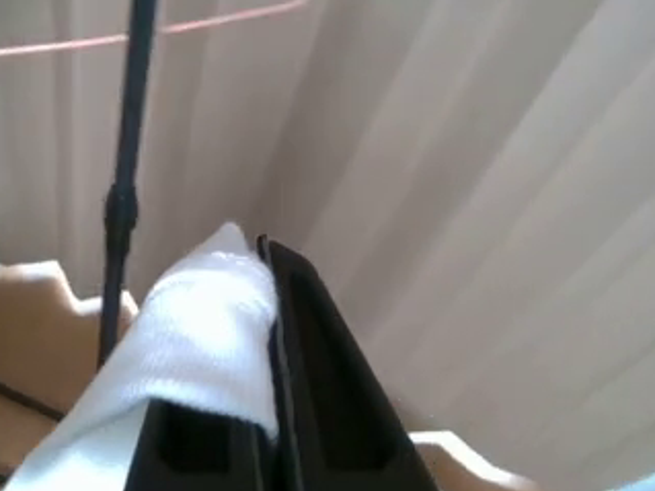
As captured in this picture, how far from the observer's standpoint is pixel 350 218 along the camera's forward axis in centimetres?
109.6

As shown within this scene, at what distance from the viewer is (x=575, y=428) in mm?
1334

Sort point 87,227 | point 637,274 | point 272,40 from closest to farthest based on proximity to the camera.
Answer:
point 272,40 → point 637,274 → point 87,227

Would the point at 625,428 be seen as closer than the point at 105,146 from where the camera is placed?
No

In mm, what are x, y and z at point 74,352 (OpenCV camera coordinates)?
(-549, 232, 1375)

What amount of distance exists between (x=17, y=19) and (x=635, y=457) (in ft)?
4.366

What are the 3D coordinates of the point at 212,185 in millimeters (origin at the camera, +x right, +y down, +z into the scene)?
(-195, -100, 1119)

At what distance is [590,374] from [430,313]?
0.927ft

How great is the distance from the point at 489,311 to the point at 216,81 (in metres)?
0.579

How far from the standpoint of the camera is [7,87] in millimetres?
1057

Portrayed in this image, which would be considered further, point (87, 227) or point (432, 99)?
point (87, 227)

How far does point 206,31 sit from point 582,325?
729mm

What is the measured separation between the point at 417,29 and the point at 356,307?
0.548 metres

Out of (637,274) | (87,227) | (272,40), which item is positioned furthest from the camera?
(87,227)

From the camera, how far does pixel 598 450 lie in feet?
4.468

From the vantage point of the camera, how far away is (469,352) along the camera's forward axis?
1251 mm

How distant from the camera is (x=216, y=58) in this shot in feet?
2.992

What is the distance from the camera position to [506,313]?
3.777ft

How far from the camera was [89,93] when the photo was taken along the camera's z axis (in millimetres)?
1022

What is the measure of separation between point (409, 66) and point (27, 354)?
0.978 metres

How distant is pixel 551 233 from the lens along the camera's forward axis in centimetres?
100.7

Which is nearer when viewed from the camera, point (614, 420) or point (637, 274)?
point (637, 274)

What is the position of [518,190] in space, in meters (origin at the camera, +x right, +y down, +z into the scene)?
(0.249, -0.072, 0.967)
